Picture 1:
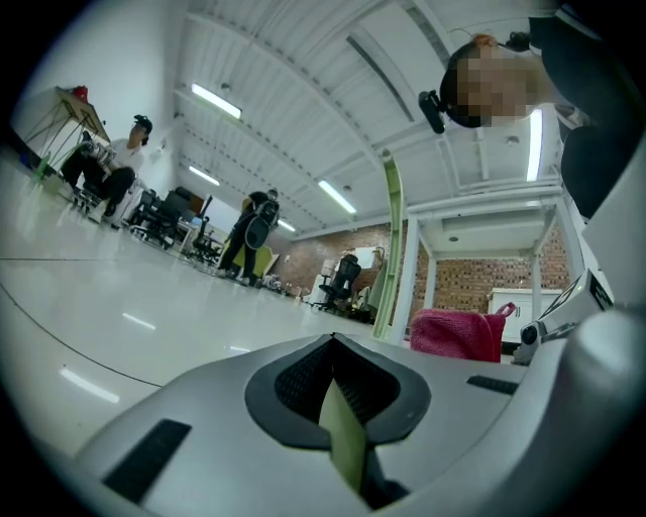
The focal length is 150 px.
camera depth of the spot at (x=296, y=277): 5.6 meters
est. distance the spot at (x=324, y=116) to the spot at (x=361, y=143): 0.8 meters
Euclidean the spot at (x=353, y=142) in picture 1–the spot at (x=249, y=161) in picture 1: 2.9 meters
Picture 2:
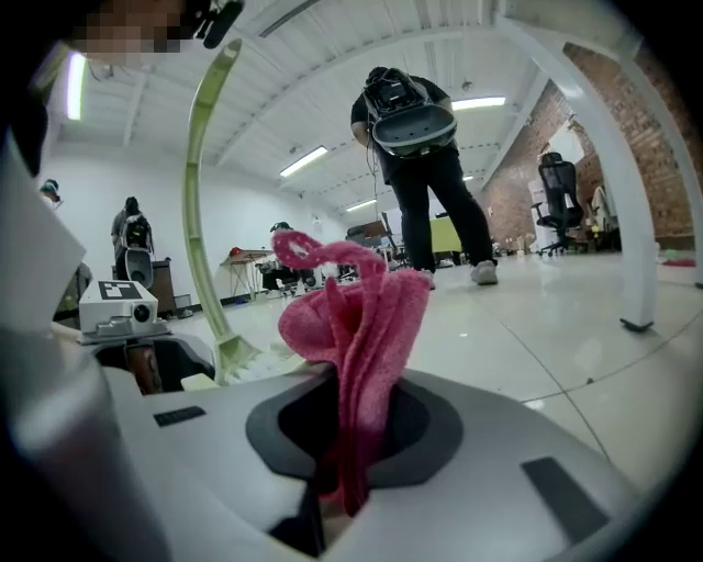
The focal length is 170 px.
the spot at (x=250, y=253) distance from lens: 2.2 meters
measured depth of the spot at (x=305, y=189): 4.6 meters
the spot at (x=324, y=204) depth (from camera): 5.7 meters
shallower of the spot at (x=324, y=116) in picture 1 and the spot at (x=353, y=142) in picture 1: the spot at (x=324, y=116) in picture 1
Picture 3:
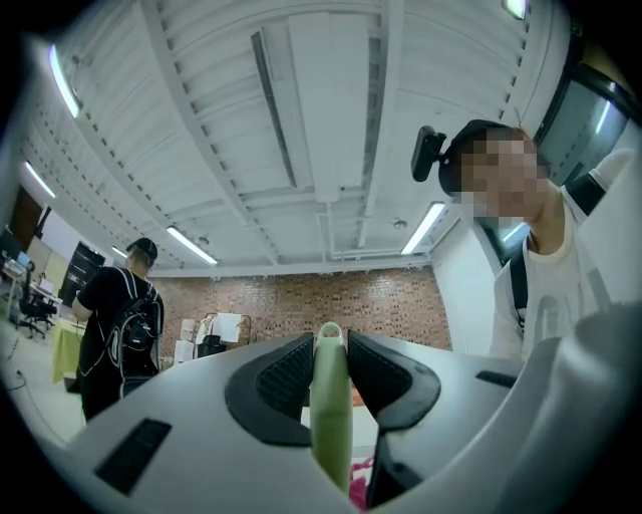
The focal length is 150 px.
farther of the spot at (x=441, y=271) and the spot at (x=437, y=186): the spot at (x=441, y=271)
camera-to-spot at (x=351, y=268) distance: 3.1 meters
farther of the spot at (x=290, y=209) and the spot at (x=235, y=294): the spot at (x=235, y=294)
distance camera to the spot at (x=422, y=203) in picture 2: 0.8 meters
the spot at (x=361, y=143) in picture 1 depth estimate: 2.2 meters
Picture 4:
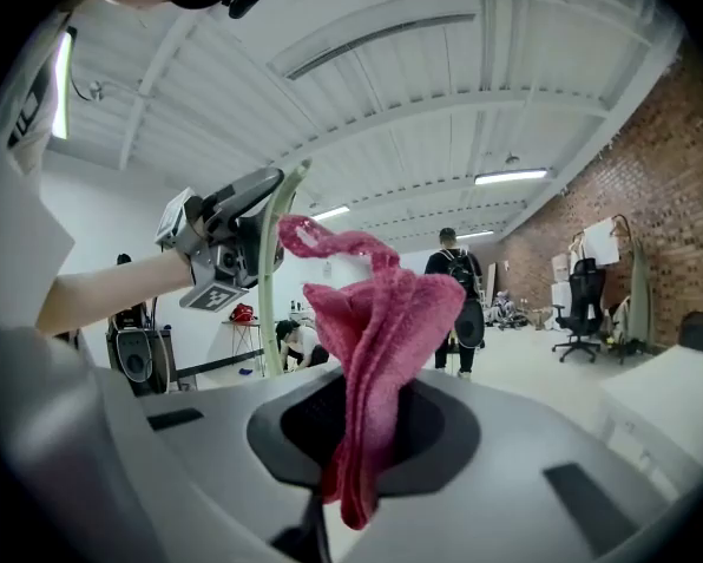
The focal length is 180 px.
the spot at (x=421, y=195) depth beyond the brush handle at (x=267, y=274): 2.7 meters
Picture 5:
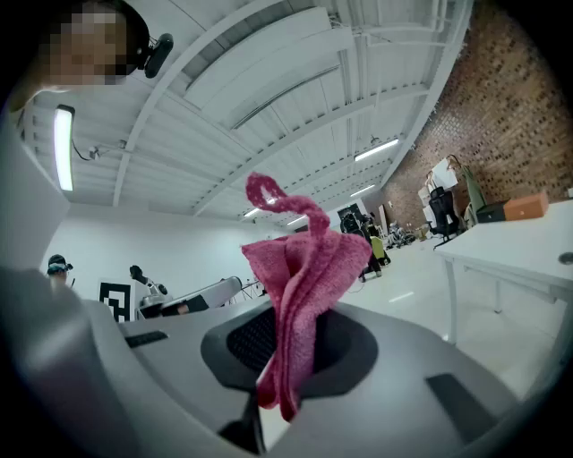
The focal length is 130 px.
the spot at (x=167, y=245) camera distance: 2.2 meters
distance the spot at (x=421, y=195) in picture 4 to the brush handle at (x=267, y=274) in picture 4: 3.5 meters
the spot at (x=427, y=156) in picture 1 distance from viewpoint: 2.1 meters
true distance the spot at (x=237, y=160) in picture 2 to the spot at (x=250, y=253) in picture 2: 2.4 meters
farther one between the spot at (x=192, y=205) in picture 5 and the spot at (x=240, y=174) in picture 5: the spot at (x=192, y=205) in picture 5
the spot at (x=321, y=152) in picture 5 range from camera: 2.8 meters
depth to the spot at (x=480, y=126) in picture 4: 1.4 meters
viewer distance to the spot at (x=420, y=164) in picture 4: 2.3 meters
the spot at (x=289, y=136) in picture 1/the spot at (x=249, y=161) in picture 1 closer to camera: the spot at (x=289, y=136) in picture 1
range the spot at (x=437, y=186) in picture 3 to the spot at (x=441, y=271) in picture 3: 1.8 meters
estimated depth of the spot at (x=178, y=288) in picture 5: 2.1 meters
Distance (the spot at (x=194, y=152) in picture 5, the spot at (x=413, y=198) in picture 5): 5.9 meters
